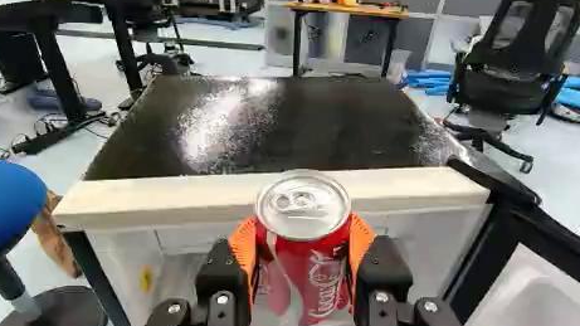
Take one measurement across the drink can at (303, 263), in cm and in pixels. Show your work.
Actual size ≈ 10.8 cm
Edge pixels: (303, 170), (303, 325)
Size in the image = 325 − 170 = 155 px
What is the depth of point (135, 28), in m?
2.631
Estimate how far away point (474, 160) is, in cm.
35.6
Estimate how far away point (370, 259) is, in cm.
14.6
